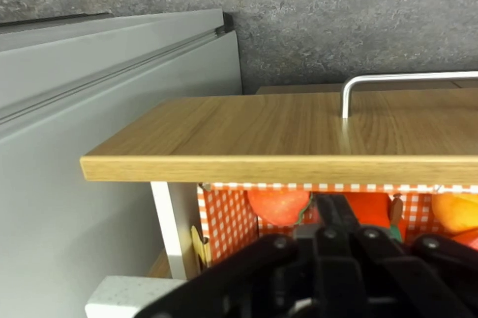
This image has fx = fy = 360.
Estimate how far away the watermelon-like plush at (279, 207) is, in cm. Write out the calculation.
Real span: about 4.6 cm
Edges: (252, 207), (305, 208)
Apparent span = sqrt((305 - 252)^2 + (208 - 207)^2) = 53 px
Distance from the camera = focal length * real span / apparent span = 360 * 4.6 / 53 = 31.2 cm
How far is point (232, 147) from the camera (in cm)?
23.3
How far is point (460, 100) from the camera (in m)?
0.28
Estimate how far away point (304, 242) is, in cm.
13.1
